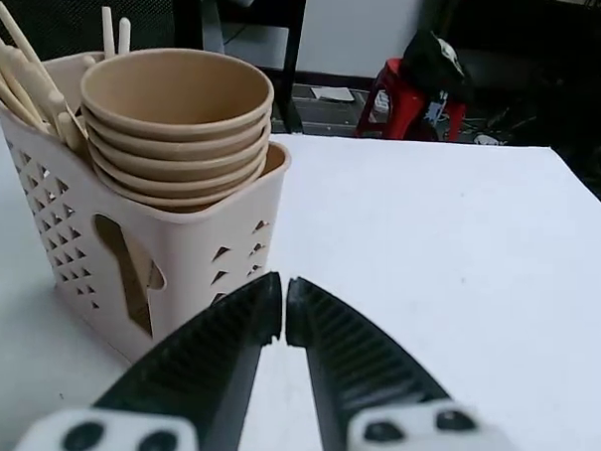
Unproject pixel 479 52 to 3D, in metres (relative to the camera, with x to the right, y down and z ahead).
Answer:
(0.595, -0.578, 1.492)

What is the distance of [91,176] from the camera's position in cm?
18.1

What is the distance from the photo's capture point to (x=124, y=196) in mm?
172

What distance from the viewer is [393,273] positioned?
0.365 meters

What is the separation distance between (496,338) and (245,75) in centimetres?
26.1

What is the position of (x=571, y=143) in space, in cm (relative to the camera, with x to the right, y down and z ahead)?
(73.6, -22.3, 122.3)

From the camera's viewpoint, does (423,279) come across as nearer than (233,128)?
No

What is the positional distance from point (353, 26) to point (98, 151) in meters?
1.565

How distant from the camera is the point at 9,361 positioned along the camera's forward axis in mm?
284

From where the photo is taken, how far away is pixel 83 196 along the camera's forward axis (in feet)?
0.633

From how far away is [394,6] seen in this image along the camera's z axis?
4.983 ft

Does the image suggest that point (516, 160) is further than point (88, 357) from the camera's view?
Yes

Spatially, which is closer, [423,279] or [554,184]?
[423,279]

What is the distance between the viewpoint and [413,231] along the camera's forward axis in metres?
0.402

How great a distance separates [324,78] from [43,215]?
1.576m

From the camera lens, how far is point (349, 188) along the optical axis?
43.6 centimetres

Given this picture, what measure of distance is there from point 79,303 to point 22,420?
0.071 metres
